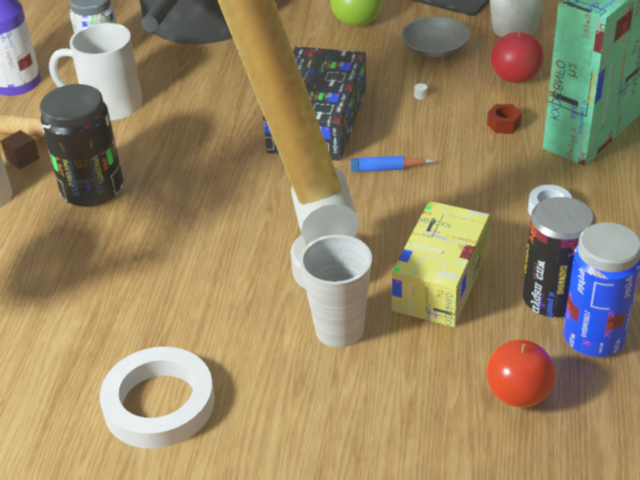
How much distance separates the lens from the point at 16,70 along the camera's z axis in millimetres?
1524

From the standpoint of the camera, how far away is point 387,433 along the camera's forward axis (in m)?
1.072

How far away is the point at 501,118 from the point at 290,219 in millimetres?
317

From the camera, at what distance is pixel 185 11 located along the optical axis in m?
1.589

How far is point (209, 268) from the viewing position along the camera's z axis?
4.139ft

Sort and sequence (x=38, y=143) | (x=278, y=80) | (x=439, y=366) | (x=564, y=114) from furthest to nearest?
(x=38, y=143) > (x=564, y=114) > (x=439, y=366) > (x=278, y=80)

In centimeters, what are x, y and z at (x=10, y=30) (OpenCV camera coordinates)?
(-42.1, -28.5, 148.5)

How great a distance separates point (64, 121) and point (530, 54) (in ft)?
2.042

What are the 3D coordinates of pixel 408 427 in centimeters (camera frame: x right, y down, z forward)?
(8.7, 18.5, 107.7)

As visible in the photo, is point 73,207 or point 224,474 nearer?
point 224,474

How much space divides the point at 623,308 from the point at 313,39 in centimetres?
72.1

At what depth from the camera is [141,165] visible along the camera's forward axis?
1413mm

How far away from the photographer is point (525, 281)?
1.174 metres

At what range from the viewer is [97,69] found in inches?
56.57

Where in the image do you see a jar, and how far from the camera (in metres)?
(602, 289), 1.061 metres

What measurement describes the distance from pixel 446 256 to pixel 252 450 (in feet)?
0.965

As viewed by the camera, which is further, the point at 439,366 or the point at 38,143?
the point at 38,143

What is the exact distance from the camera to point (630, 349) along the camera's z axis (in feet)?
3.732
